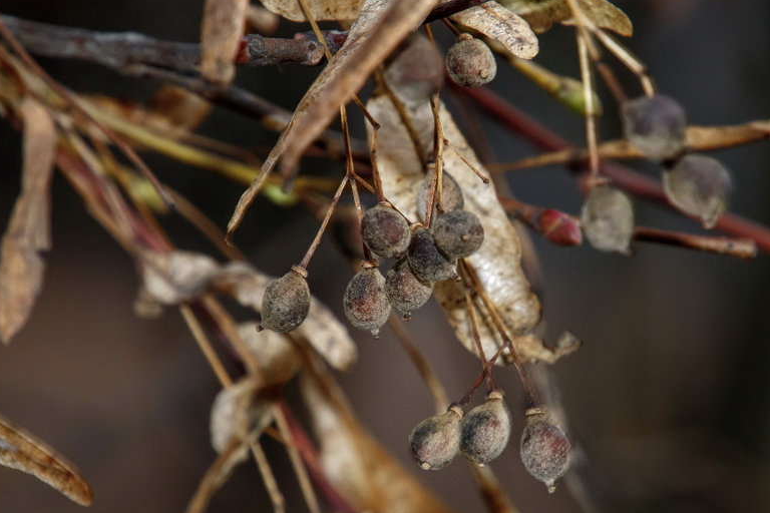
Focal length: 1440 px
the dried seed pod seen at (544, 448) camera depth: 13 centimetres.
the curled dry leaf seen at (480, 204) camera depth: 14 centimetres.
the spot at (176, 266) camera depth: 16 centimetres.
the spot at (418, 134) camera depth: 14 centimetres.
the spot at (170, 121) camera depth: 18 centimetres.
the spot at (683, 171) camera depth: 12 centimetres.
